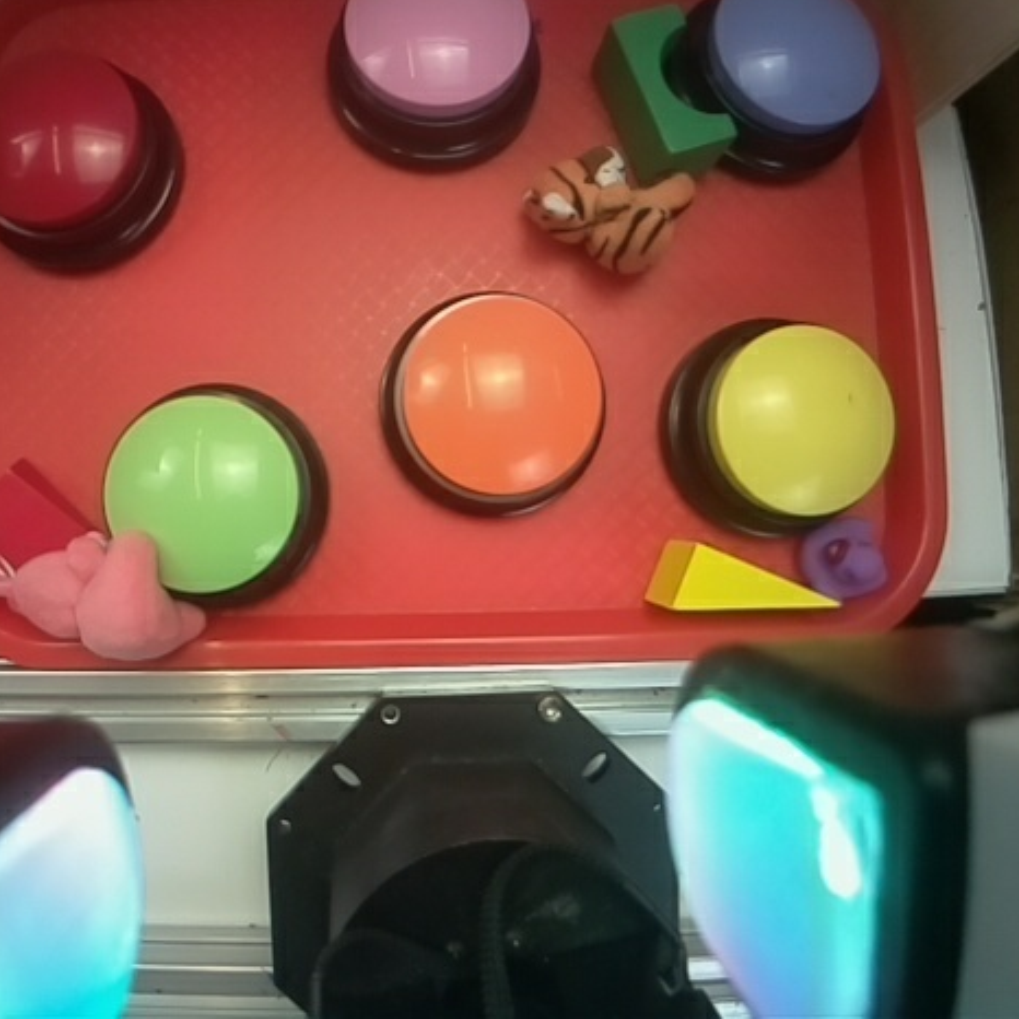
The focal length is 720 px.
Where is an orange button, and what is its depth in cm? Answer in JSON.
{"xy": [495, 396], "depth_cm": 26.8}
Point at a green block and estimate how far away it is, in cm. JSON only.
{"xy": [661, 97], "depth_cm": 26.8}
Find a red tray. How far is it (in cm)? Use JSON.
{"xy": [294, 254], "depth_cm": 29.6}
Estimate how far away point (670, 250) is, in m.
0.297
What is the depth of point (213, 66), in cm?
29.8
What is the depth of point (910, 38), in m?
0.281
